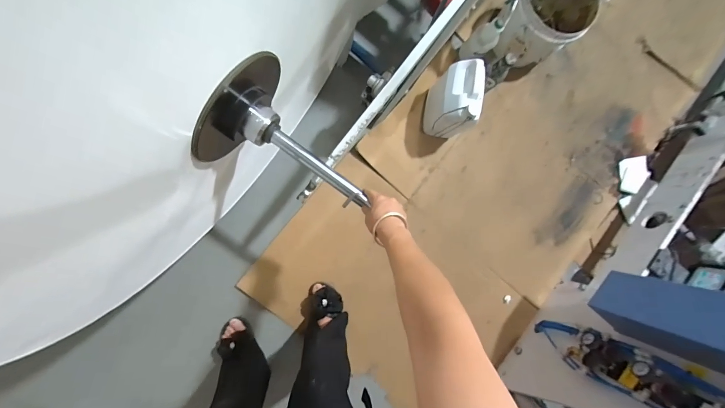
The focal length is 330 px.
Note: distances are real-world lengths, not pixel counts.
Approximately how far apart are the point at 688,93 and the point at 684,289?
2.737ft

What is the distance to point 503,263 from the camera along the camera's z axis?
1.237m

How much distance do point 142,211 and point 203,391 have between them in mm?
851

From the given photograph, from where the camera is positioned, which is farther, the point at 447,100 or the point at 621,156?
the point at 621,156

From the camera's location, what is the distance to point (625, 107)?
1.343 meters

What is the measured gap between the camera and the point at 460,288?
1228mm

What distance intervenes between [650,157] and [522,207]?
61.9 centimetres

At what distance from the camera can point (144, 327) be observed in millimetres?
1066

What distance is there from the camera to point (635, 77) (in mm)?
1328

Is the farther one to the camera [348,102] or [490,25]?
[348,102]

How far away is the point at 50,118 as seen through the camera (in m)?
0.342

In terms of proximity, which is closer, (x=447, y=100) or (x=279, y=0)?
(x=279, y=0)

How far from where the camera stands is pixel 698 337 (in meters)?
1.043

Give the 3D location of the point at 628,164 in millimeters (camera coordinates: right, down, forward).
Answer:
(1058, -158, 1301)

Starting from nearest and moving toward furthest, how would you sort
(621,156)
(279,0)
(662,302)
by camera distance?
(279,0)
(662,302)
(621,156)

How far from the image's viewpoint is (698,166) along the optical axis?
3.622ft

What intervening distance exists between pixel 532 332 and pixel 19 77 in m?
1.400

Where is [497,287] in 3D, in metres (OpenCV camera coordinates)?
(0.510, 0.317, 1.236)

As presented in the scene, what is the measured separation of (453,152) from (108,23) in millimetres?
1063

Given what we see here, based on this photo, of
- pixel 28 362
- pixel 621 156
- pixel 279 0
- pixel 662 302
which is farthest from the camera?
pixel 621 156

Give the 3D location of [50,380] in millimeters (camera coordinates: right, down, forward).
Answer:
(-944, 533, 991)

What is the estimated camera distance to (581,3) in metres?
1.094

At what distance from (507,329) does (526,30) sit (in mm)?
1052
